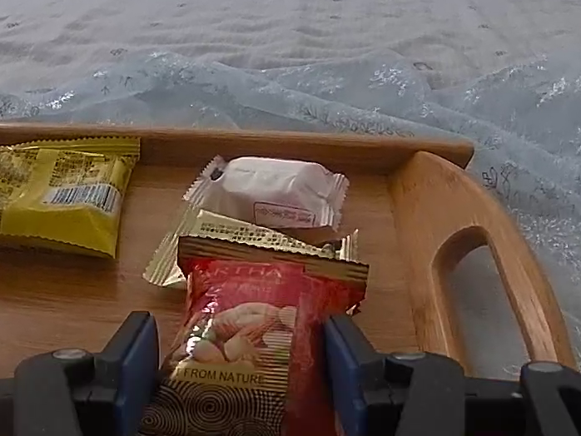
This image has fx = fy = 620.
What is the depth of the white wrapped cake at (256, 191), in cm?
26.2
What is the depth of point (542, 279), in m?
0.18
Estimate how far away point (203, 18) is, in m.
0.57
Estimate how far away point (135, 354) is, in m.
0.11
